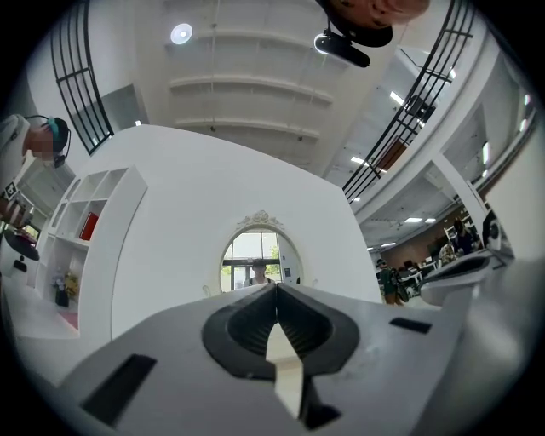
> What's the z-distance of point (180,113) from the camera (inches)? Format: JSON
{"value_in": 120.7}
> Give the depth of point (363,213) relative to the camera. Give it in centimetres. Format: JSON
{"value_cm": 280.6}
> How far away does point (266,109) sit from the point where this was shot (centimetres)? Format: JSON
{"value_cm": 351.5}
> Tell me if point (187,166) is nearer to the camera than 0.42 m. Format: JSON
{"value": false}
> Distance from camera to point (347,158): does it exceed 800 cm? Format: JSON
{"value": false}
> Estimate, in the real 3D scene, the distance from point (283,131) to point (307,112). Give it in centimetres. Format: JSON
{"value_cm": 110.5}
